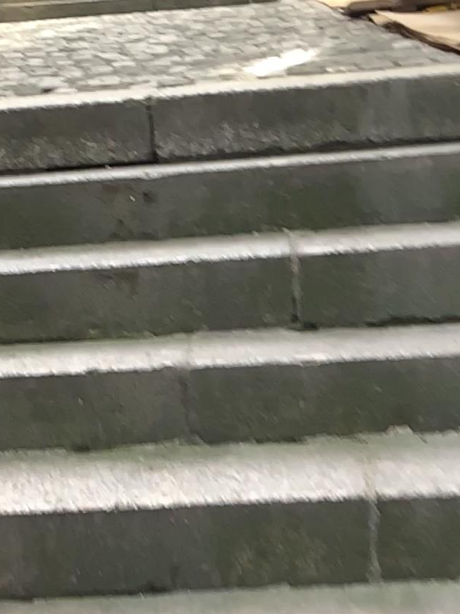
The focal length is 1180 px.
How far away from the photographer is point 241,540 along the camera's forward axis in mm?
1964

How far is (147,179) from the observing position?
9.64 ft

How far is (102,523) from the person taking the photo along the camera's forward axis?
6.49 feet

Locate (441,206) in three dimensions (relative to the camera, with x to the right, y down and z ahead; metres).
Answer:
(0.49, -0.23, 2.75)

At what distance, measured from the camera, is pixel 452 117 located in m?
2.99

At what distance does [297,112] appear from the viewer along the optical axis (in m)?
2.98

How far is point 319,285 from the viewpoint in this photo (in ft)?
8.27

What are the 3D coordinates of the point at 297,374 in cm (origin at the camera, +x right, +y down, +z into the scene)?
(13, 13, 225)

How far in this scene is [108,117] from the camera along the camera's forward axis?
119 inches

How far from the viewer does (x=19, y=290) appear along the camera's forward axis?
2.60 m

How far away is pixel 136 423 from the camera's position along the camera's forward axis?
224 centimetres
